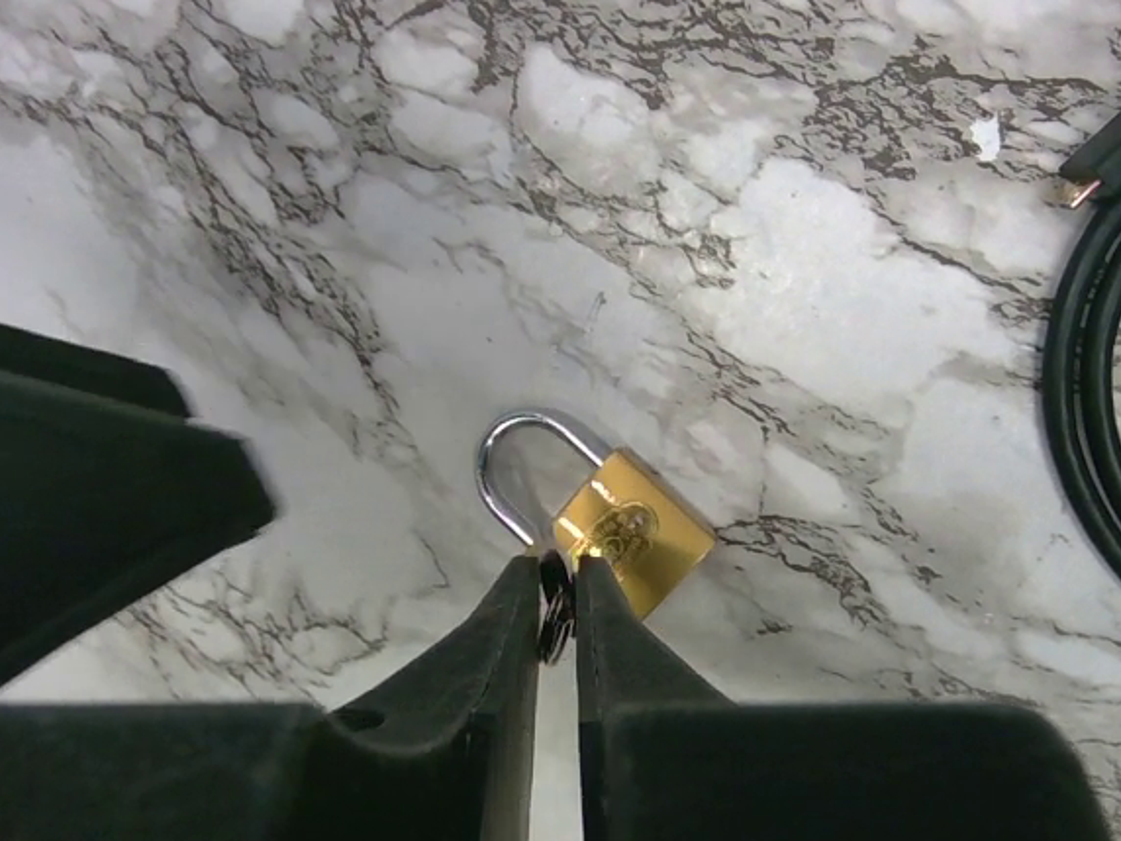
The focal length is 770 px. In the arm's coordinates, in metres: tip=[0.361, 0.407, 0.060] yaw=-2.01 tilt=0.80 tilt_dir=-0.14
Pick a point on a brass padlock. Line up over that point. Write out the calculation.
Brass padlock: pixel (624, 518)
Spot straight below the gripper: (599, 548)
Offset right in the image ≈ 0.005 m
Offset up in the image ≈ 0.007 m
Image right, in the arm's axes = (cos(yaw), sin(yaw)) = (cos(-2.01), sin(-2.01)) = (-0.425, -0.905)
Image up, in the arm's axes = (-sin(yaw), cos(yaw)) = (0.905, -0.425)
Move = offset right × image right + offset up × image up = 0.005 × (-0.425, -0.905) + 0.007 × (0.905, -0.425) = (0.004, -0.007) m
New position = tip + move = (0.361, 0.407) + (0.004, -0.007) = (0.365, 0.400) m
Length of the move = √(0.004² + (-0.007)²) = 0.008 m
Lined up to begin with (within 0.02 m)? 0.008 < 0.02, so yes
